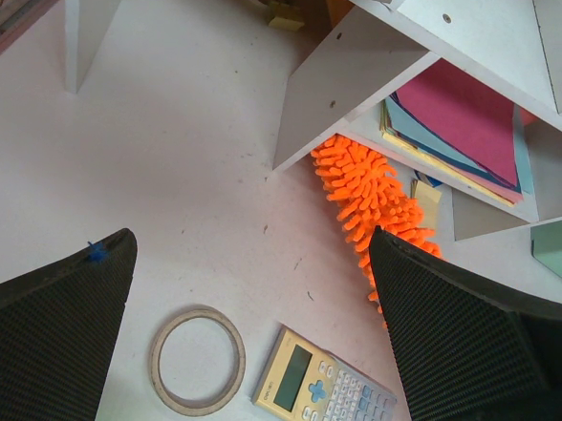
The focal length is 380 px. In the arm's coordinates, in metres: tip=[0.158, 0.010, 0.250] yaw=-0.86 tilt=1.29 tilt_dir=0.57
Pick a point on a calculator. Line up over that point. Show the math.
Calculator: pixel (308, 383)
Where the gripper would land: (140, 296)
Offset right in the picture ≈ 0.173 m
Offset up in the picture ≈ -0.079 m
Picture right, in the arm's axes = (cos(yaw), sin(yaw)) = (cos(-0.86), sin(-0.86)) = (0.652, -0.758)
Picture up, in the arm's axes = (-sin(yaw), cos(yaw)) = (0.758, 0.652)
Move = offset right · picture right + offset up · picture up = 0.173 · (0.652, -0.758) + (-0.079) · (0.758, 0.652) = (0.053, -0.183) m
New position = tip + move = (0.158, 0.010) + (0.053, -0.183) = (0.211, -0.173) m
Distance to move = √(0.053² + (-0.183)²) = 0.191 m
Lined up to begin with (within 0.02 m)? 0.191 ≥ 0.02, so no
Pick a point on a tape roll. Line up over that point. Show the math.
Tape roll: pixel (181, 406)
Where the gripper would land: (140, 296)
Offset right in the picture ≈ 0.044 m
Offset up in the picture ≈ -0.093 m
Picture right, in the arm's axes = (cos(yaw), sin(yaw)) = (cos(-0.86), sin(-0.86)) = (0.652, -0.758)
Picture up, in the arm's axes = (-sin(yaw), cos(yaw)) = (0.758, 0.652)
Move = offset right · picture right + offset up · picture up = 0.044 · (0.652, -0.758) + (-0.093) · (0.758, 0.652) = (-0.042, -0.094) m
New position = tip + move = (0.158, 0.010) + (-0.042, -0.094) = (0.116, -0.084) m
Distance to move = √((-0.042)² + (-0.094)²) = 0.103 m
Lined up to begin with (within 0.02 m)? 0.103 ≥ 0.02, so no
